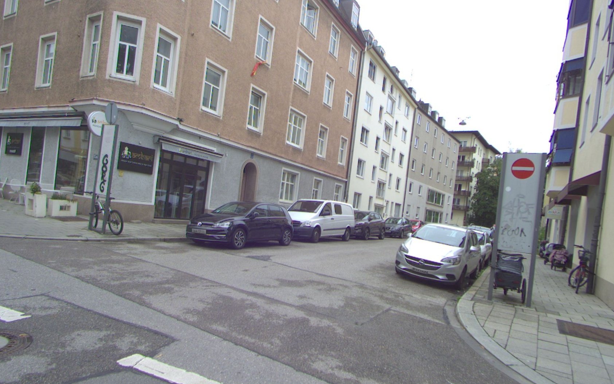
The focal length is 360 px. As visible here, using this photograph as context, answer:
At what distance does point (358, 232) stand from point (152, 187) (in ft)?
35.7

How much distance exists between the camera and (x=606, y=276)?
8477 millimetres

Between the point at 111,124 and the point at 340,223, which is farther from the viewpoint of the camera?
the point at 340,223

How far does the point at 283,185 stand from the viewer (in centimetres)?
2149

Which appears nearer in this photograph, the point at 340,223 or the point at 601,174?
the point at 601,174

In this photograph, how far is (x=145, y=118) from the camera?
500 inches

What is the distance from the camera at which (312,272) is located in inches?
327

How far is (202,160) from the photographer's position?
650 inches

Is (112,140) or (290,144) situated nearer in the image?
(112,140)

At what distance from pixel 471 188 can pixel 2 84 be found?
72866 mm

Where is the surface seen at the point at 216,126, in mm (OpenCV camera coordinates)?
(-4042, -2765, 16143)

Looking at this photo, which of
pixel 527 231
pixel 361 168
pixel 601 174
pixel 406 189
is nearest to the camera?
pixel 527 231

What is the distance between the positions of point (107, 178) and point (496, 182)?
2714 inches

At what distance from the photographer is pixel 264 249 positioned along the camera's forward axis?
36.3 feet

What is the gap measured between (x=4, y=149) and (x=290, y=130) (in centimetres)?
1382

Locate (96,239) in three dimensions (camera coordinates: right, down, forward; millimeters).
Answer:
(-5352, 1179, 9089)

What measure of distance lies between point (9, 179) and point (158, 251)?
12.1m

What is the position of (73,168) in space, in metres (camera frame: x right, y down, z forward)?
(-9.33, -0.88, 14.43)

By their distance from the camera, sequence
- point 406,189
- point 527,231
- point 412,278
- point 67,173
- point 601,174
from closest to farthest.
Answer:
1. point 527,231
2. point 412,278
3. point 601,174
4. point 67,173
5. point 406,189

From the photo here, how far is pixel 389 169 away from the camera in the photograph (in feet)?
124

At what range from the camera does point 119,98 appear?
12290mm

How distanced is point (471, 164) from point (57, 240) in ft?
237

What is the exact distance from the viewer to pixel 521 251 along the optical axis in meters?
7.08
